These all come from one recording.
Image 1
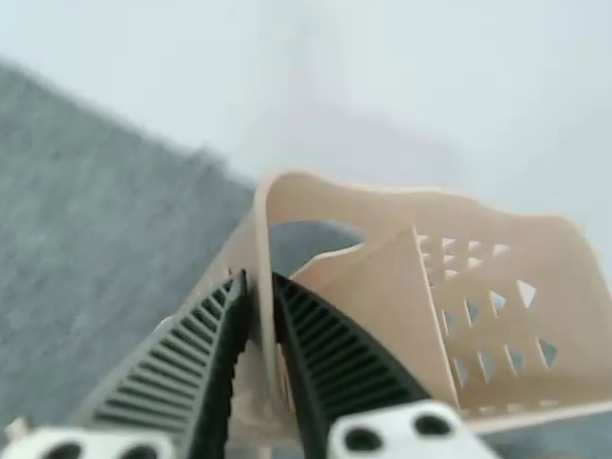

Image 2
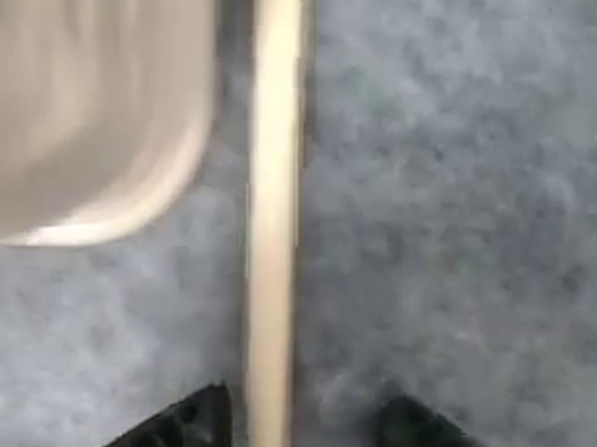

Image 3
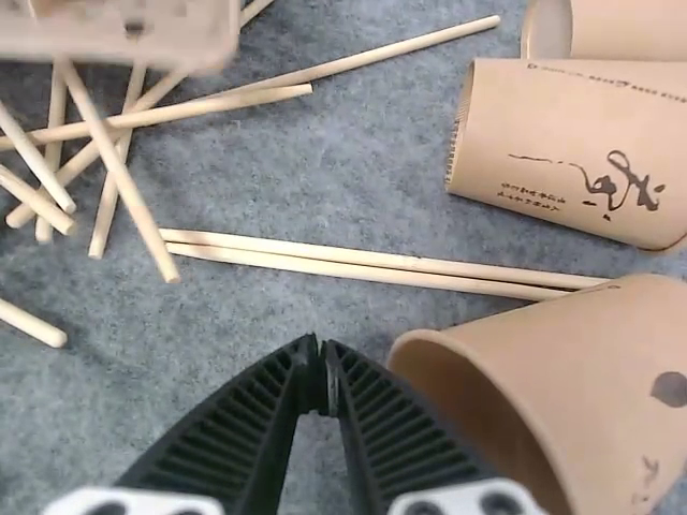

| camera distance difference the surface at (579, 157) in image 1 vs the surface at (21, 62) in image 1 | 4 inches |
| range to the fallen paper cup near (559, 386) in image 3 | 4 inches |
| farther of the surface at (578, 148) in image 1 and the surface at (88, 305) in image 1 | The surface at (578, 148) in image 1 |
